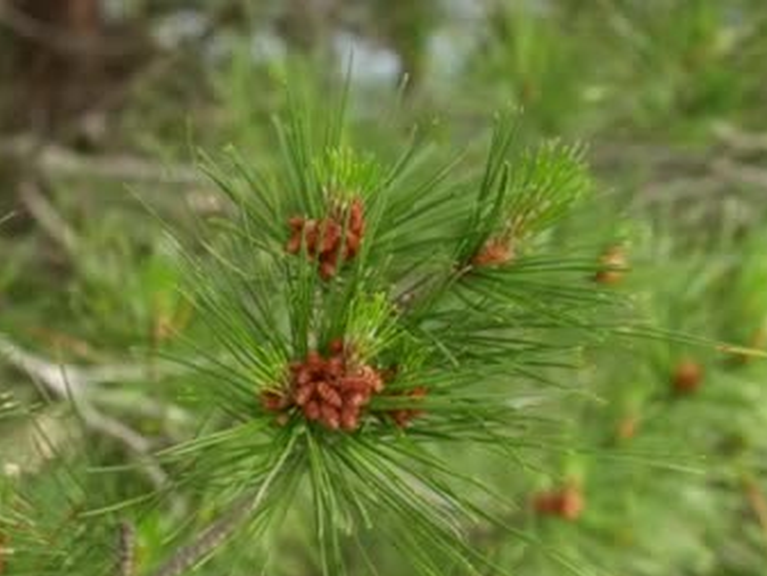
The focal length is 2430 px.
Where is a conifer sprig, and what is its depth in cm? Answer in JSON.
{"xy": [383, 333], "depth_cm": 70.8}
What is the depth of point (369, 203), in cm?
73.1
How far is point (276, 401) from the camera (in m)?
0.73
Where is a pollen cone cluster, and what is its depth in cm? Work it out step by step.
Position in the image: (337, 392)
Endpoints: (265, 390), (426, 395)
Size in the image = √((426 - 265)² + (395 - 390)²) = 161 px
Actual size ≈ 4.8 cm
Distance from the camera = focal length × actual size / size in the image = 2430 × 4.8 / 161 = 72.4 cm
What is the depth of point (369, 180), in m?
0.73
